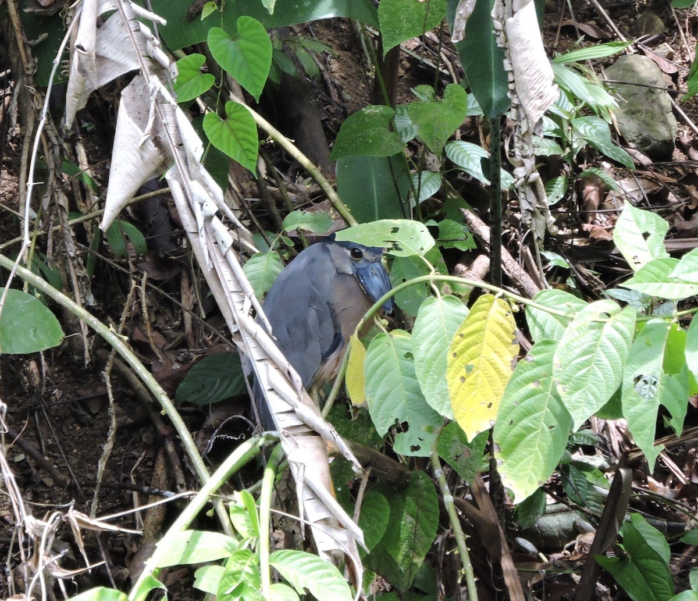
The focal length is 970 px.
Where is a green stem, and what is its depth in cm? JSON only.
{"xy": [267, 516], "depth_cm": 159.6}
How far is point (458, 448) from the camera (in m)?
2.224
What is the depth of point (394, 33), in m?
2.337
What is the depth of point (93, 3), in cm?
192.0
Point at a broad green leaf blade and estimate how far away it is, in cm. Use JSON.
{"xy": [530, 423], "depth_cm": 162.7}
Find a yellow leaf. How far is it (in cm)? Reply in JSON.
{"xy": [481, 364], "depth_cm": 167.8}
